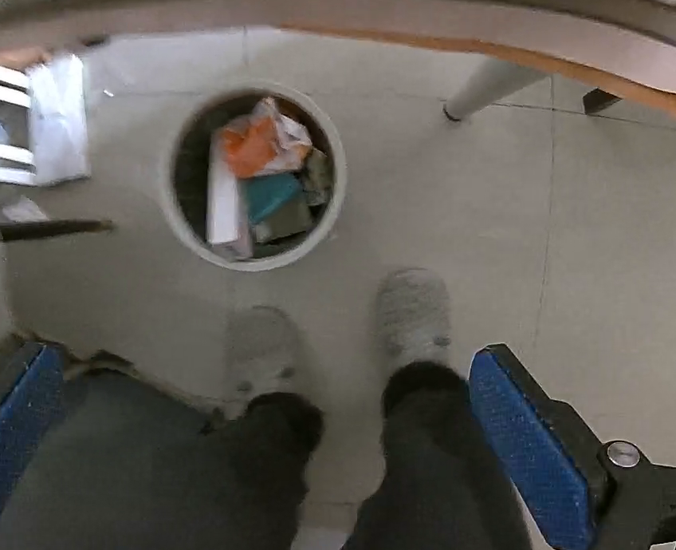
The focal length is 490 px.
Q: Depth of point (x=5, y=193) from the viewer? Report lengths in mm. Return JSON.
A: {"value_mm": 925}
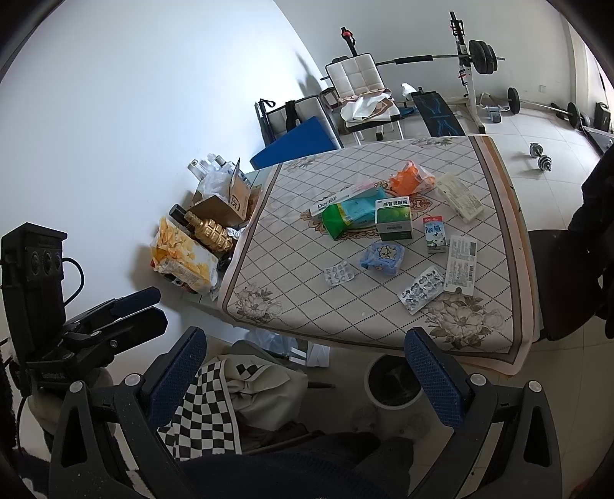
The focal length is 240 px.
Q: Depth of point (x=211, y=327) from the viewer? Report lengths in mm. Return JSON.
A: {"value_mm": 1034}
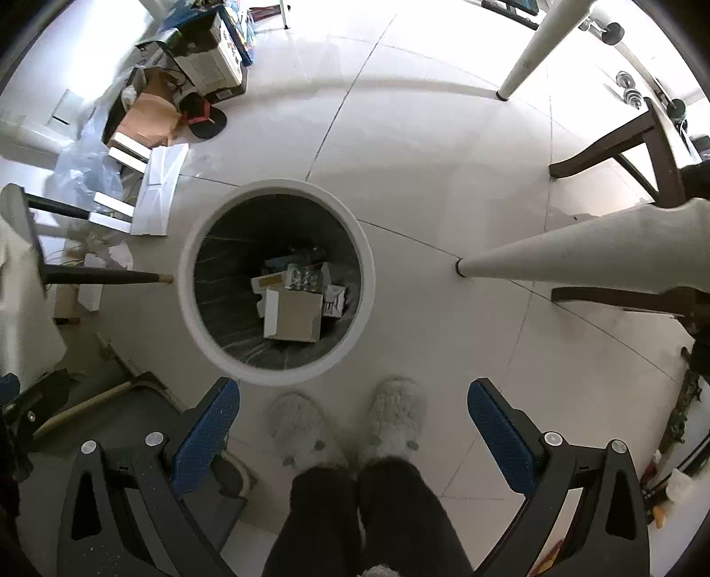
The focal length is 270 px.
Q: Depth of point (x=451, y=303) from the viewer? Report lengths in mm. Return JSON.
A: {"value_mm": 580}
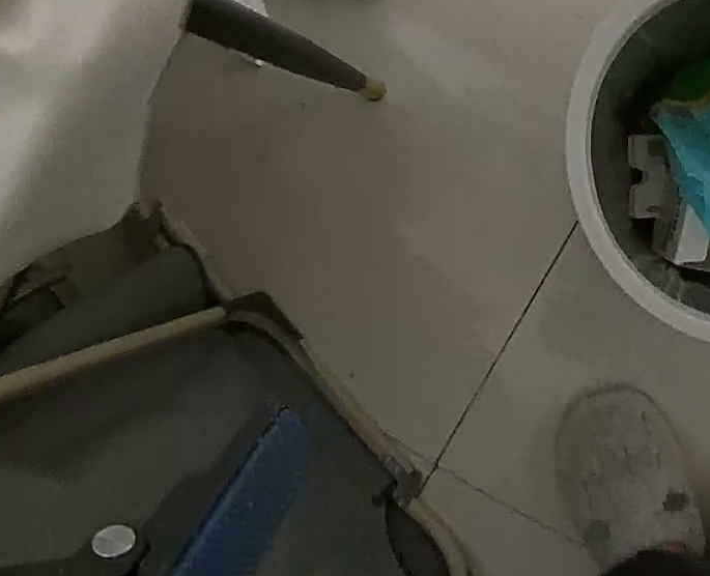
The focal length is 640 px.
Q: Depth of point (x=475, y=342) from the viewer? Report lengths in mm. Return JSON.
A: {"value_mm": 677}
